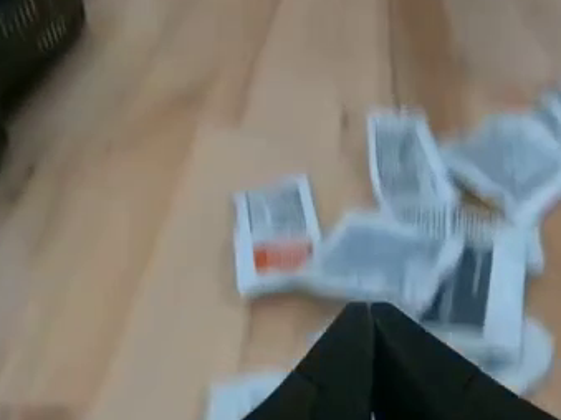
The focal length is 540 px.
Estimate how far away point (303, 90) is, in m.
0.28
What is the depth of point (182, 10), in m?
0.38
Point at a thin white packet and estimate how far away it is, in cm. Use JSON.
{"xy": [277, 222], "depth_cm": 20.9}
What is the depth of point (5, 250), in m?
0.22
